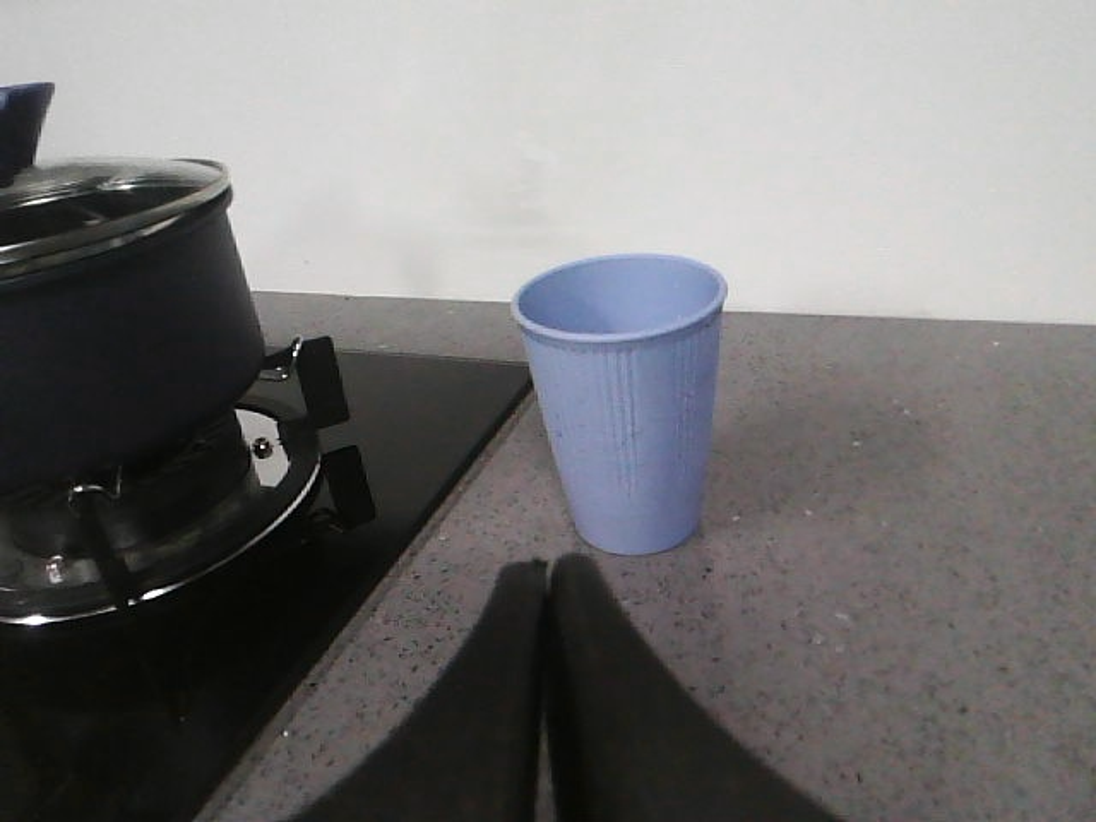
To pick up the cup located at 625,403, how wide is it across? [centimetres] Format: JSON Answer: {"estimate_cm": 6.5}
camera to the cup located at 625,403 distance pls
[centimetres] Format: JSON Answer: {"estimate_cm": 29.5}
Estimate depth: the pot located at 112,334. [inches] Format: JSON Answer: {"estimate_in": 12.3}
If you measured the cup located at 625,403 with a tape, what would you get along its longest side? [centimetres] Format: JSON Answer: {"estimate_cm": 12.3}
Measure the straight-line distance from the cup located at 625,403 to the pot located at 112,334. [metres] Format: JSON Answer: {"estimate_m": 0.191}
